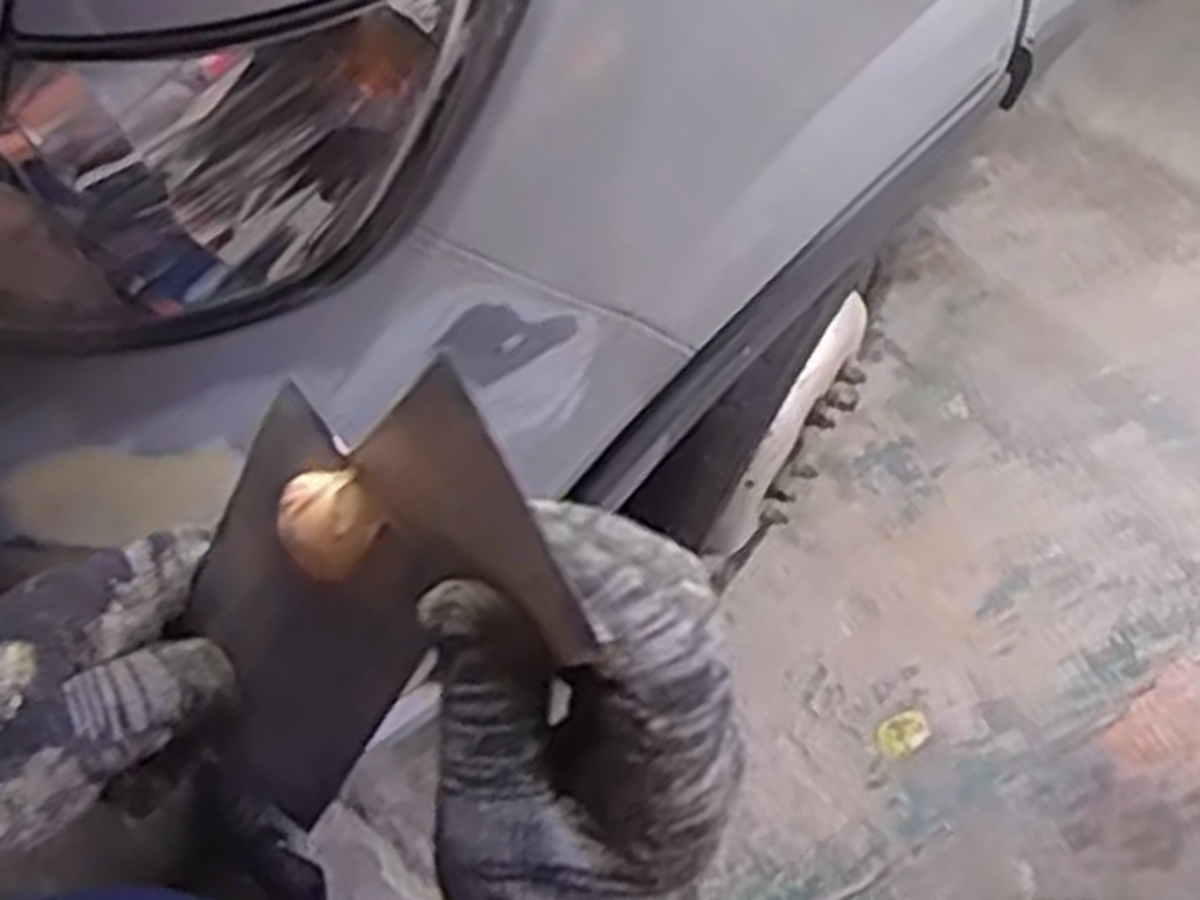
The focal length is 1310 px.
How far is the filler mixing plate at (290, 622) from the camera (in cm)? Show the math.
Edges: (287, 384), (307, 828)
Physical size ≈ 12.8 cm
Size in the image = √((307 - 287)² + (828 - 384)²) = 444 px
Distance = focal length × physical size / size in the image = 1310 × 12.8 / 444 = 37.8 cm
